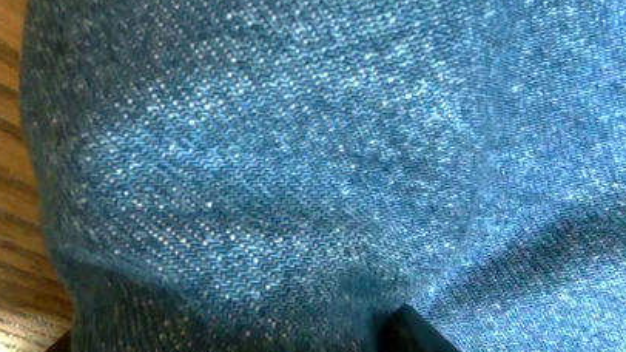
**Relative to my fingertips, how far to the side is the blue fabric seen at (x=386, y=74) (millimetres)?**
right 18

